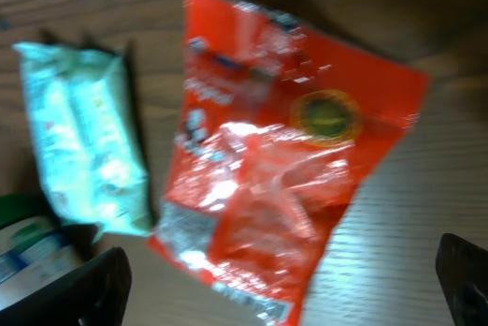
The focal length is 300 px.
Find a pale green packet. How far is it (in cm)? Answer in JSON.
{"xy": [88, 155], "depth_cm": 19.6}
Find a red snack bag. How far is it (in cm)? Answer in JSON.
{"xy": [300, 107], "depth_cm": 13.4}
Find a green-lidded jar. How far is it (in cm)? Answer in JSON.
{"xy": [28, 256], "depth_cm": 21.6}
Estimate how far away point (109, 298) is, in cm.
8.5
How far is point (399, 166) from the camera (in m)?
0.152
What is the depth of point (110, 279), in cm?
8.5
